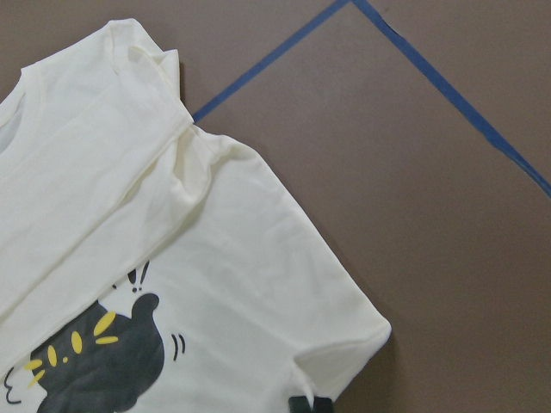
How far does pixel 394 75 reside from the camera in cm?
34.7

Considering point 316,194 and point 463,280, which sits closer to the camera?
point 463,280

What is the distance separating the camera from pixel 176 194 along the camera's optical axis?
37.2cm

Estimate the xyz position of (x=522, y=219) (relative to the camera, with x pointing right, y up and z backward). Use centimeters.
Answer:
(18.0, -1.1, -29.2)

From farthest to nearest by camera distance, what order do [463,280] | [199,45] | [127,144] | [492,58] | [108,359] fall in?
[199,45] > [127,144] > [108,359] > [492,58] > [463,280]

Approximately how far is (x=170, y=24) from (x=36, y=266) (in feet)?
0.95

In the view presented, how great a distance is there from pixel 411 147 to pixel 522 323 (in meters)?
0.15

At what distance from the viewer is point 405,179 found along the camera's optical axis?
0.32 meters

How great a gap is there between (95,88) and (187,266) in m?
0.22

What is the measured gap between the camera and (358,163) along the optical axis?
1.109ft

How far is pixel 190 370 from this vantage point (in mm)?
336

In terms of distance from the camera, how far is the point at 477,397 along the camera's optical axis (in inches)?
10.77

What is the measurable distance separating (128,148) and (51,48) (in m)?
0.21

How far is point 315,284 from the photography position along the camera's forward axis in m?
0.32

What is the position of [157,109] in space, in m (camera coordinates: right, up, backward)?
(-0.117, 0.093, -0.389)

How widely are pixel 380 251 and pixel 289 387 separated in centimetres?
12.7

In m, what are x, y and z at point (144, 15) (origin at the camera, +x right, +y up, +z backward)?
(-0.150, 0.216, -0.452)

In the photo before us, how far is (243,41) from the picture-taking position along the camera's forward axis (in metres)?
0.40

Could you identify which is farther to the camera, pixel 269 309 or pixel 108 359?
pixel 108 359

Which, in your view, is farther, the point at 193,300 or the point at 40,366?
the point at 40,366

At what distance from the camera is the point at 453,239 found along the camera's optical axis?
0.30 m

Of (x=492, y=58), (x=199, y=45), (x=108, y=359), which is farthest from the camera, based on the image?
(x=199, y=45)

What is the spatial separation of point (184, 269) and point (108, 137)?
161 mm
